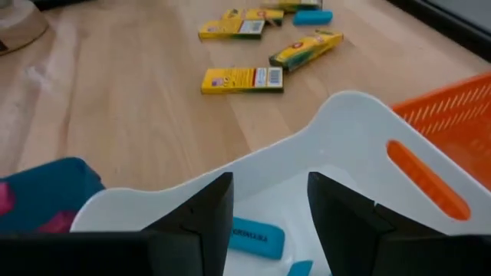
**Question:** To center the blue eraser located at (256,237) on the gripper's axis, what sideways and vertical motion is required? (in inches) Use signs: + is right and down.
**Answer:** -0.1, 2.9

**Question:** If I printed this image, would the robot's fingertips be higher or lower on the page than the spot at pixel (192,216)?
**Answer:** higher

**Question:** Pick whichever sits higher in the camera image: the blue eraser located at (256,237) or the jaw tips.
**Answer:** the jaw tips

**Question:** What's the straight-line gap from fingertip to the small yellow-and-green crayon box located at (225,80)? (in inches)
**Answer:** 8.2

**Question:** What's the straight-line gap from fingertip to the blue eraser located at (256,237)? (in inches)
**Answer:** 3.5

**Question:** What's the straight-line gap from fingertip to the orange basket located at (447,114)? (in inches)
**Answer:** 7.9

